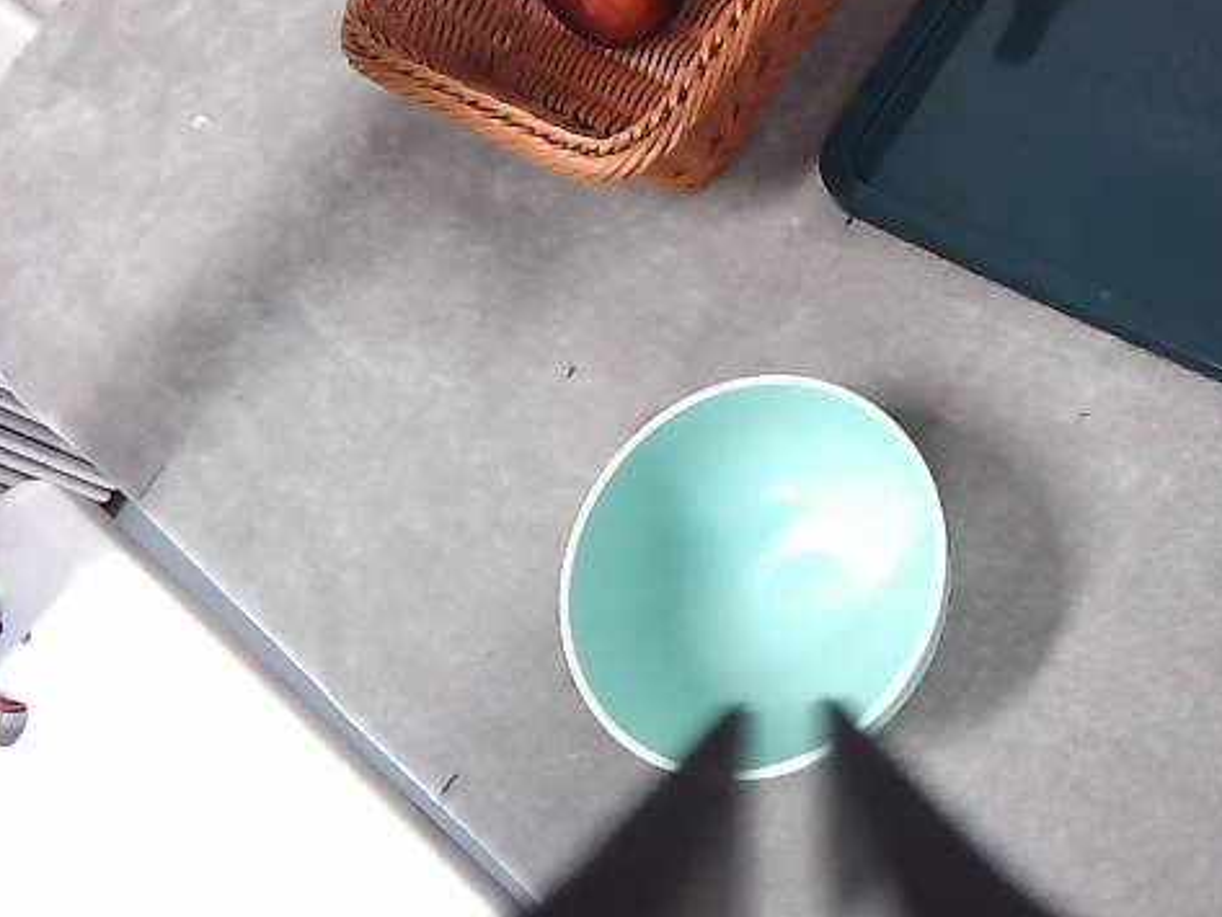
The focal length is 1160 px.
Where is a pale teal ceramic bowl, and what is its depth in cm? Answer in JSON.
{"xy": [755, 556], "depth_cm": 38.6}
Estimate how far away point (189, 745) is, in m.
0.457
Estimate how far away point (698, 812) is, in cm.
9.6
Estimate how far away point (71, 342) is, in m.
0.575
